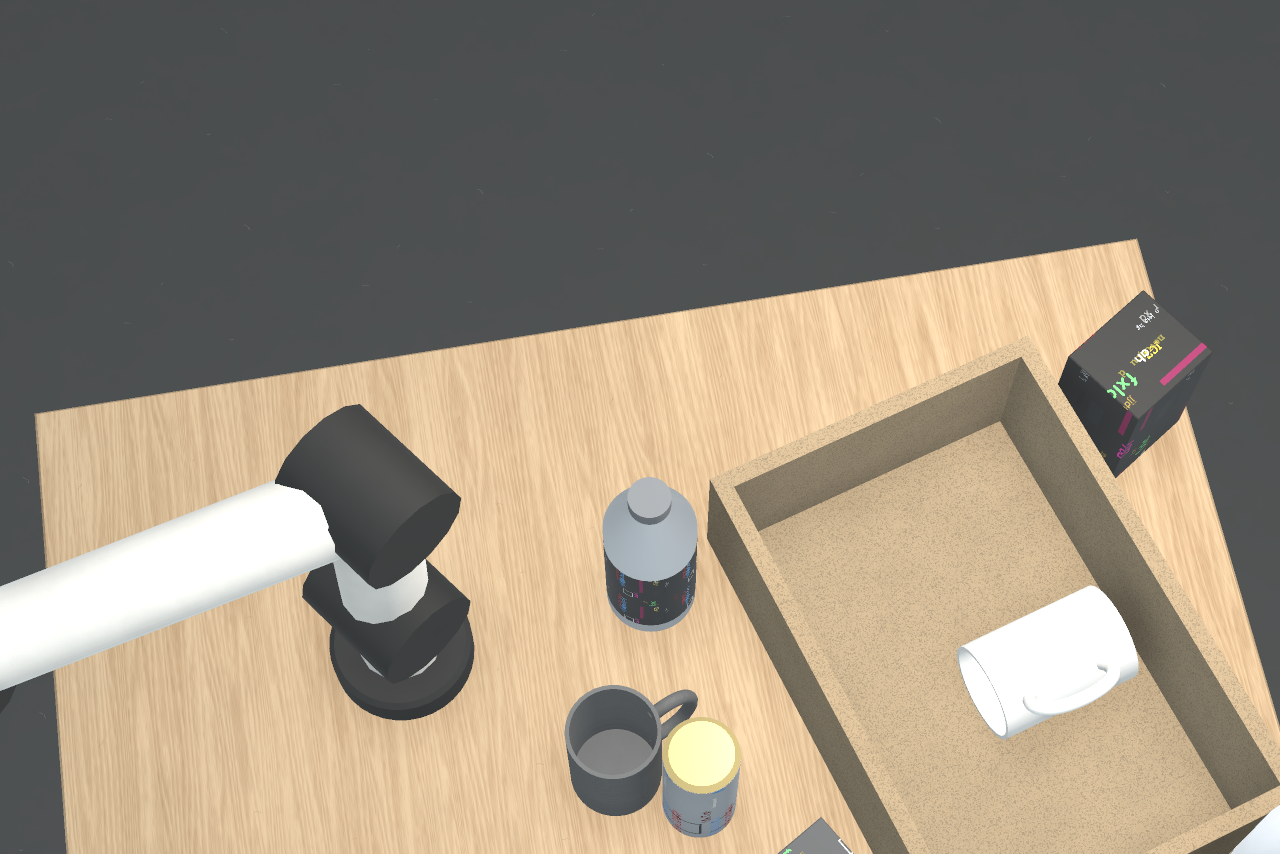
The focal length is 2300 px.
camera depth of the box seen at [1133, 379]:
1.66 meters
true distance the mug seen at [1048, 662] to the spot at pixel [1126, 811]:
0.13 meters
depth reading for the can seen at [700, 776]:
1.54 meters
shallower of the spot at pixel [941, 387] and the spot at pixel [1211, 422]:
the spot at pixel [941, 387]
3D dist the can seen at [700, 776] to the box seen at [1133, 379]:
0.43 meters
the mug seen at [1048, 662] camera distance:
1.63 meters
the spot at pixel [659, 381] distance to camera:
1.80 meters
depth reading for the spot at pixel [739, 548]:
1.64 meters
